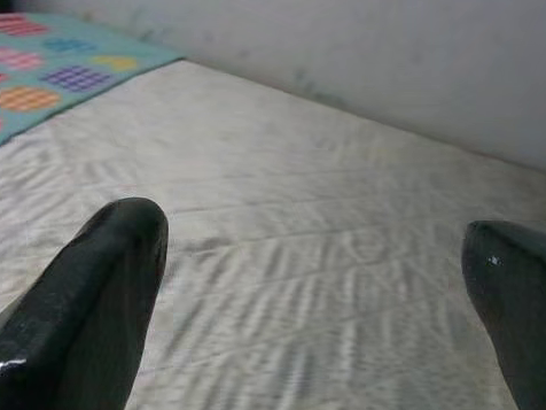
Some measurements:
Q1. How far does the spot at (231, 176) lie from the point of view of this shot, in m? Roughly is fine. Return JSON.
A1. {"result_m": 0.92}

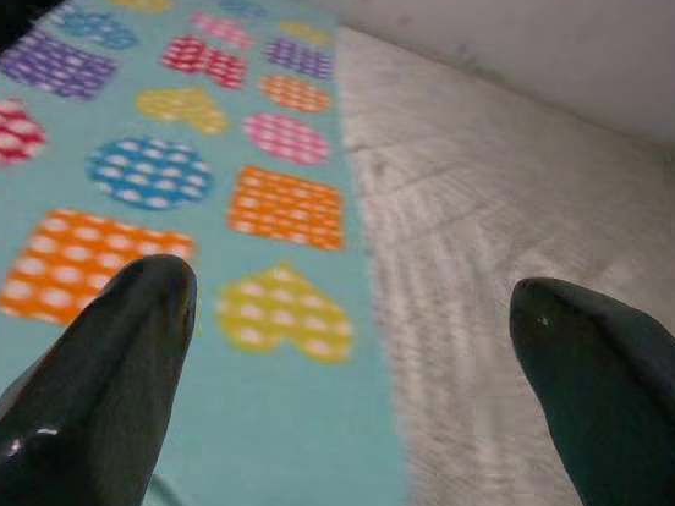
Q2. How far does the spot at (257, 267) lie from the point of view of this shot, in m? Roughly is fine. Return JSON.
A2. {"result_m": 0.50}

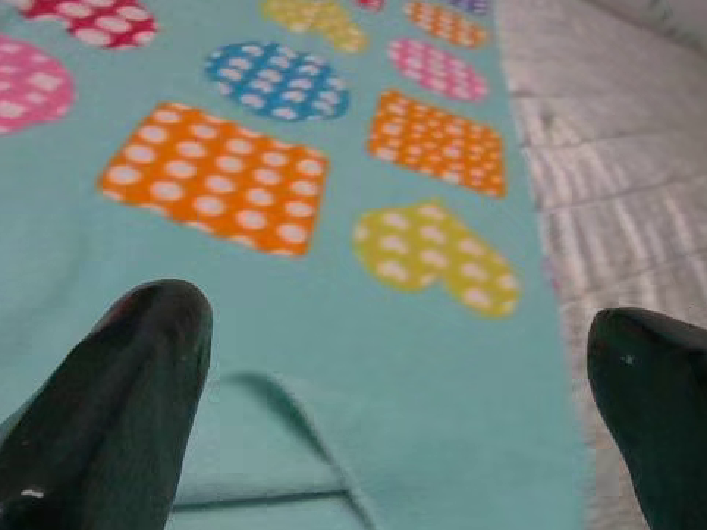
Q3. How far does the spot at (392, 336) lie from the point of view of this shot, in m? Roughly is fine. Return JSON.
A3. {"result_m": 0.36}

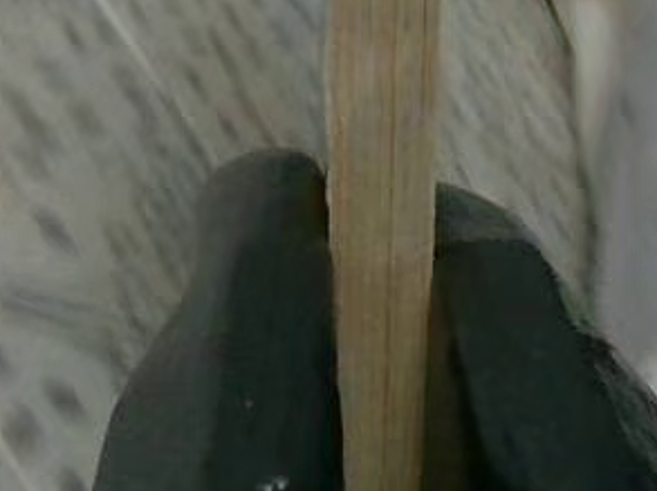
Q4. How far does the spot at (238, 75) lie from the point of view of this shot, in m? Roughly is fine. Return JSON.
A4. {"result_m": 0.29}

